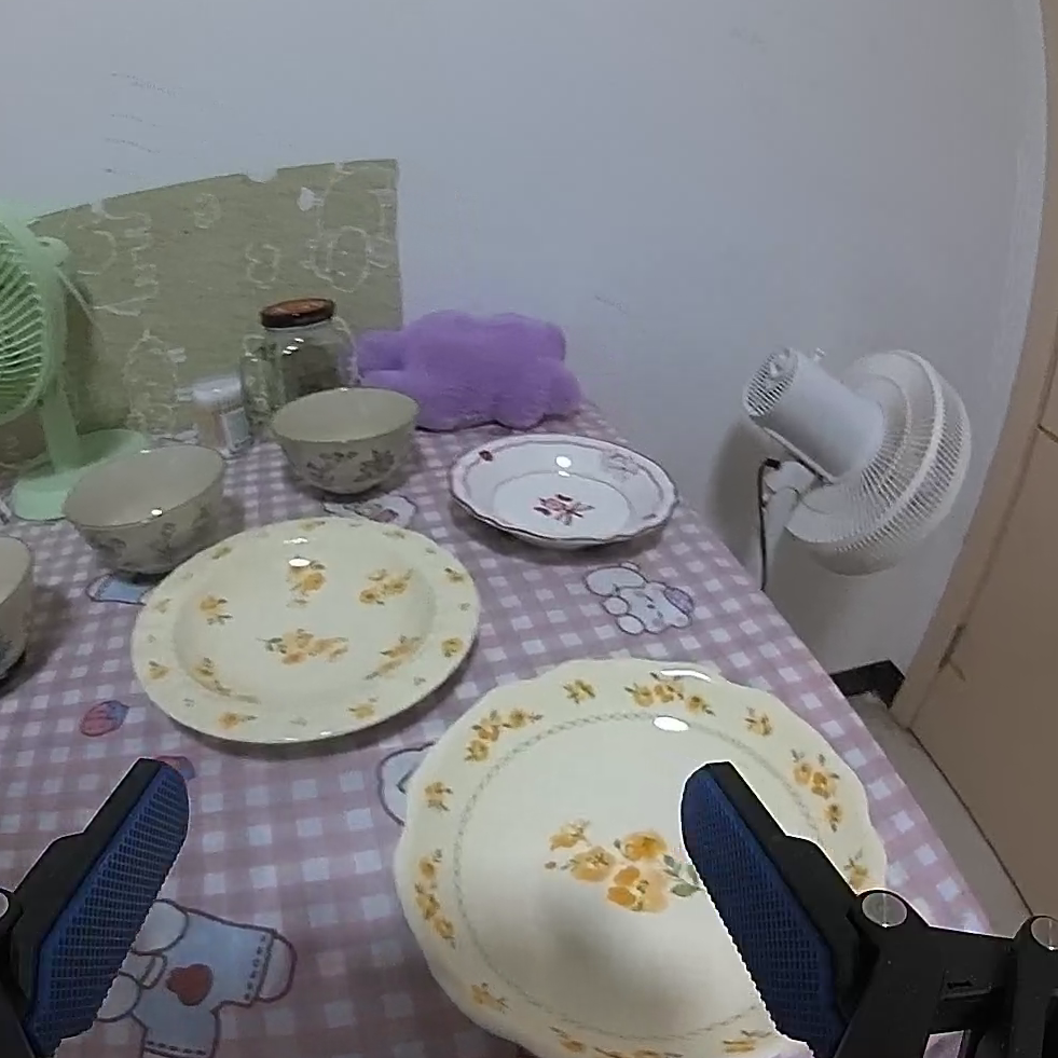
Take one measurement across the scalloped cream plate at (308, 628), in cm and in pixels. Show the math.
True size ≈ 20.4 cm
Opposite edges: (133, 664), (477, 595)
Size in pixels = √((477 − 133)² + (664 − 595)²) = 351 px
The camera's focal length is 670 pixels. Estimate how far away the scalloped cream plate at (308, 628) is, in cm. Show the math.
Depth = focal length × true size / size in pixels = 670 × 20.4 / 351 = 38.9 cm
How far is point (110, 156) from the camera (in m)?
0.527
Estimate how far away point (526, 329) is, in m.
0.653
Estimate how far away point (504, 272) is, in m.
0.677
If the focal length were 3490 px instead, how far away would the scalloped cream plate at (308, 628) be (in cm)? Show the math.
Depth = focal length × true size / size in pixels = 3490 × 20.4 / 351 = 202.8 cm
